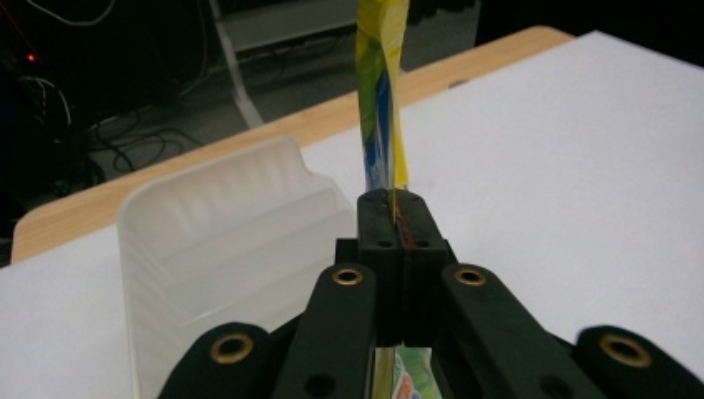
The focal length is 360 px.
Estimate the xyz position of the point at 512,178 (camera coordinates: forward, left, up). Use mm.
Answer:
(348, -155, 20)

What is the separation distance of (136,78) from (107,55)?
0.406 feet

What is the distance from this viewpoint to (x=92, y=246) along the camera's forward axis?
322 mm

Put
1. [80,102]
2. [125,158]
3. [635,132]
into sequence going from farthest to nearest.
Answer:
[80,102] → [125,158] → [635,132]

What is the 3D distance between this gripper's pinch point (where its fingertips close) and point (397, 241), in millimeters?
29

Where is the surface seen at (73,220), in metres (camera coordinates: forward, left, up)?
(0.371, 0.289, -0.021)

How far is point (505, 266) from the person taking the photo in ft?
0.930

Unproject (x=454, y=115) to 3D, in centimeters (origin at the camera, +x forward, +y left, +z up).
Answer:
(42.2, -11.9, 9.9)

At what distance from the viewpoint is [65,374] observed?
0.247 m

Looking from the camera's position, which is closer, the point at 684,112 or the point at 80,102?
the point at 684,112

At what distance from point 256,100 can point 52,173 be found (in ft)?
2.660

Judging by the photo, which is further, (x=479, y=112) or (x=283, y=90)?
(x=283, y=90)

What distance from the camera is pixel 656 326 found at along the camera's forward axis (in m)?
0.245

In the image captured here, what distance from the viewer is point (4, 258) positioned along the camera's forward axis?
1.094m

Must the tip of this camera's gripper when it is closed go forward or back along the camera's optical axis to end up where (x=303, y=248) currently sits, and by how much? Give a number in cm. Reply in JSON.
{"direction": "forward", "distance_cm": 12.0}

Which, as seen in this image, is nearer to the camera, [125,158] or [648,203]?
[648,203]

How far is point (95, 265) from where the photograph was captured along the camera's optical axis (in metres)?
0.308

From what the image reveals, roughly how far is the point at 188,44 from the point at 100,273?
5.083 ft

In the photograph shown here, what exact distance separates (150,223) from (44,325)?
0.443 feet

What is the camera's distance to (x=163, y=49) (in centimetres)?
152.9

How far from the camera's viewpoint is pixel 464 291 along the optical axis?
6.9 cm

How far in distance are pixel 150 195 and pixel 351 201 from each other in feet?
0.551

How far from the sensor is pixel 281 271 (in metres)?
0.222

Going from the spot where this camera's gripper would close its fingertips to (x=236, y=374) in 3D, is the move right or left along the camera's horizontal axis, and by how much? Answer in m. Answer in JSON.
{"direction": "left", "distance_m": 0.026}

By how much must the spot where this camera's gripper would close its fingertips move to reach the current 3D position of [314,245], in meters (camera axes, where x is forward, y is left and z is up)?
(0.122, 0.034, -0.022)

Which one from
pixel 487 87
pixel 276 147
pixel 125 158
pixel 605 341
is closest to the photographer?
pixel 605 341

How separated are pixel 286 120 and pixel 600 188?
35.5 centimetres
